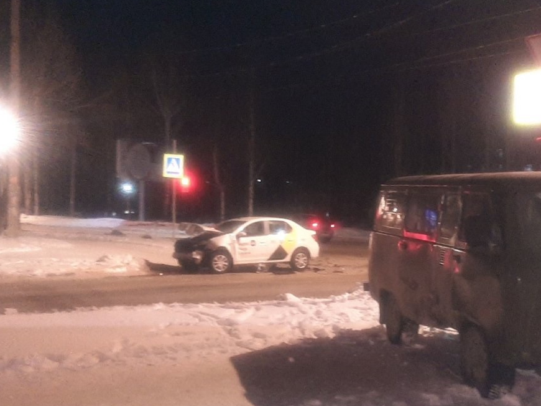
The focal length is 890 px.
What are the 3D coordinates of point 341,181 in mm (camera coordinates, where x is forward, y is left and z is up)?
(70314, -5598, 1687)

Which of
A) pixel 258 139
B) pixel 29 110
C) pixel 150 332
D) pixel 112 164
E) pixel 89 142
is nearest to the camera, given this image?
pixel 150 332

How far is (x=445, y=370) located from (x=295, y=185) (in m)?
67.5

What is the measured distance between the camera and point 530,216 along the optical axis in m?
7.38

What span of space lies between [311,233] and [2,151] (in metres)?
14.8

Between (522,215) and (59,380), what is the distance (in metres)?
4.52

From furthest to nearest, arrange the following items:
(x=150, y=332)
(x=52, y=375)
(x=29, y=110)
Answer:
(x=29, y=110)
(x=150, y=332)
(x=52, y=375)

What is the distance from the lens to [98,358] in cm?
933

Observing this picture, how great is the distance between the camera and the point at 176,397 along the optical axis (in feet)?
25.8

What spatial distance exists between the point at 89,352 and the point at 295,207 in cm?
6587

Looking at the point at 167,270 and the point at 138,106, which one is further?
the point at 138,106

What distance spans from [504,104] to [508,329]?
157 feet

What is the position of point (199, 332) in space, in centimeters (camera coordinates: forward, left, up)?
(1090, 87, -159)

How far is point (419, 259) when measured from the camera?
29.8 feet

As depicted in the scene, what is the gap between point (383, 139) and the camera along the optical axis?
2615 inches

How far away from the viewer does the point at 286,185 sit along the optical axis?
78.3 meters

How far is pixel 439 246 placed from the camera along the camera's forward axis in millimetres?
8549

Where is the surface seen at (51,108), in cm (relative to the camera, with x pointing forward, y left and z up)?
(3982, 958, 414)

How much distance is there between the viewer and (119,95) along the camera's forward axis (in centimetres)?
5818

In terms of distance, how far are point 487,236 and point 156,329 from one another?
5058mm

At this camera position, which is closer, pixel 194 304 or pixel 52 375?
pixel 52 375

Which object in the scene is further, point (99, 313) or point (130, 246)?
point (130, 246)

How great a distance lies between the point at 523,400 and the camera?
25.1ft
